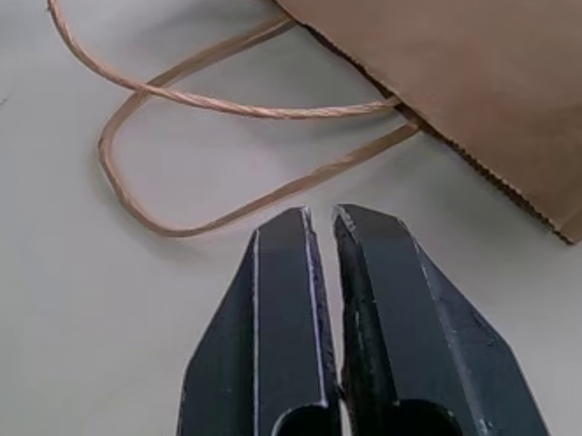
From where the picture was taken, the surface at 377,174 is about 22.2 centimetres away.
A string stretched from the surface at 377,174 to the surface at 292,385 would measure 16.1 centimetres.
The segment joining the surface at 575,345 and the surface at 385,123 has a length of 9.1 centimetres.
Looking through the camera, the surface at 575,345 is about 18.7 centimetres away.
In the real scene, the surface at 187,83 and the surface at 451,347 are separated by 20.1 centimetres, point to point.
